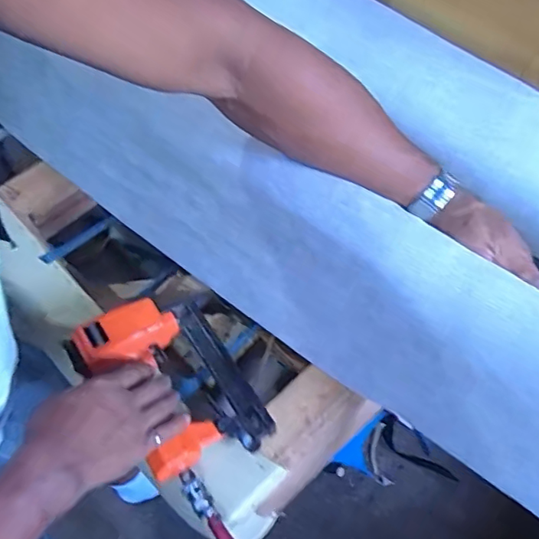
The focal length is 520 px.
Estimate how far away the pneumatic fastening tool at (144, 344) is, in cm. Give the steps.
Edges: (146, 297), (247, 450)
True size across the view ≈ 19.5 cm
Size in pixels = √((247 − 146)² + (450 − 297)²) = 183 px
Distance from the camera = focal length × true size ÷ size in pixels = 520 × 19.5 ÷ 183 = 55.4 cm
